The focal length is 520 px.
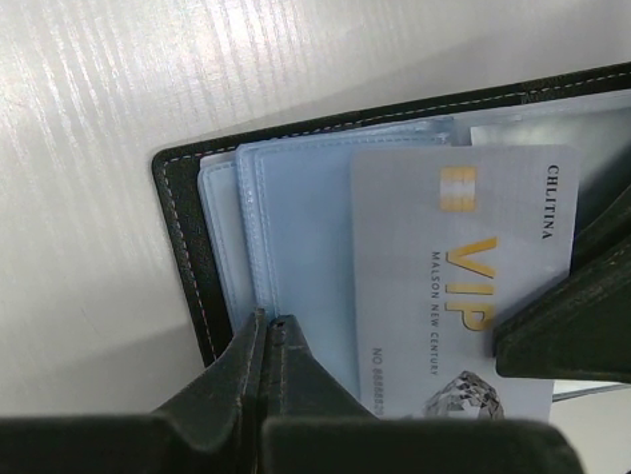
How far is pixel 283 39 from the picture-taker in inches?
5.91

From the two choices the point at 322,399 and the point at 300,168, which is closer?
the point at 322,399

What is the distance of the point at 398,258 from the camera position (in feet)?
0.442

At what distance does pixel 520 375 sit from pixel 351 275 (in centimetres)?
5.0

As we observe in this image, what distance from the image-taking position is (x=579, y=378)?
5.20 inches

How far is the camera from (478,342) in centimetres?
13.7

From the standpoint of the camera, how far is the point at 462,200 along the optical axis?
0.126m

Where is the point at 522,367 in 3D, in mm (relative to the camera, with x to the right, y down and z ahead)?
(52, 33, 132)

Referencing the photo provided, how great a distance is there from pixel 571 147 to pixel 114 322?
12.1 cm

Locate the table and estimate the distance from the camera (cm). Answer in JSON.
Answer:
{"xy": [30, 135], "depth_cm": 12.6}

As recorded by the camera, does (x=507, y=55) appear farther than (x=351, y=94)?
Yes

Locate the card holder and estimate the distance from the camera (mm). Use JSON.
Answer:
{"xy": [183, 242], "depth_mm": 143}

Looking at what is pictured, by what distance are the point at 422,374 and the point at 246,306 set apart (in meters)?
0.052

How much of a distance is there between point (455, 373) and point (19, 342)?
115 mm

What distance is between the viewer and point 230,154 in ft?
0.458

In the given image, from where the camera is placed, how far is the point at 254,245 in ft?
0.456

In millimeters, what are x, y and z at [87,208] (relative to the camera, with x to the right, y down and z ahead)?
(-59, -7, 134)

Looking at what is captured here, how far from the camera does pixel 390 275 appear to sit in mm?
137

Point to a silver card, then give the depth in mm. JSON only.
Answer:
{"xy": [456, 282], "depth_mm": 132}
